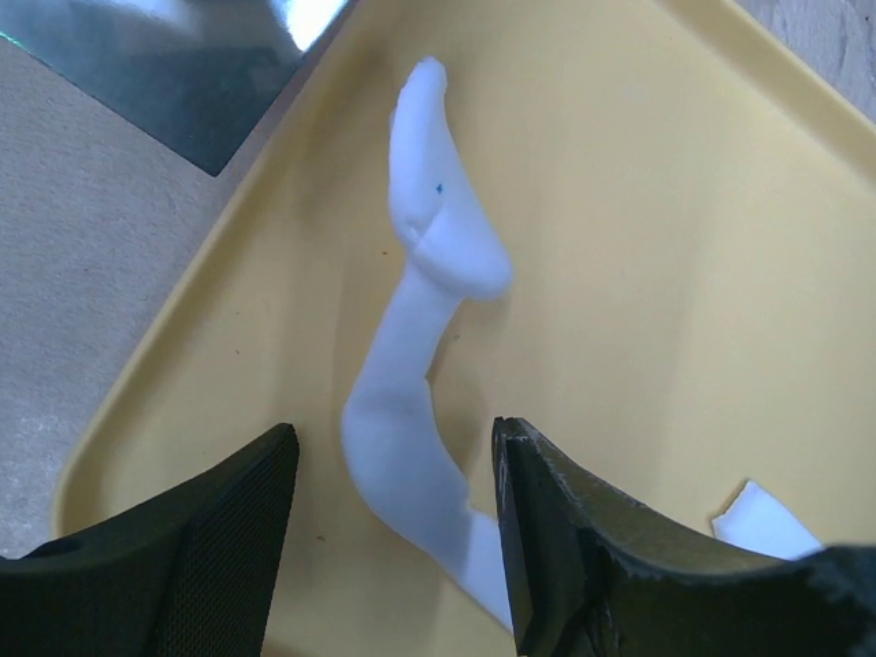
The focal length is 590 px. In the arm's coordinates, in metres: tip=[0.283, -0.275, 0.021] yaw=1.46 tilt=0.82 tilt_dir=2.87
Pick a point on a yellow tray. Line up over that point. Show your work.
Yellow tray: pixel (745, 329)
Spot straight below the gripper: (400, 426)
Gap right in the image: about 0.108 m
Gap up in the image: about 0.025 m
Image right, in the arm's axes = (cos(yaw), sin(yaw)) = (cos(1.46), sin(1.46)) = (0.111, 0.994)
Image up, in the arm's axes = (-sin(yaw), cos(yaw)) = (-0.994, 0.111)
Move = gap right * image right + gap up * image up = 0.108 * (0.111, 0.994) + 0.025 * (-0.994, 0.111) = (-0.013, 0.110) m
Target = tip + move = (0.283, -0.275) + (-0.013, 0.110) = (0.270, -0.165) m
Distance to move = sqrt((-0.013)^2 + 0.110^2) = 0.111 m
Lined up before moving (within 0.02 m)? 0.111 >= 0.02, so no
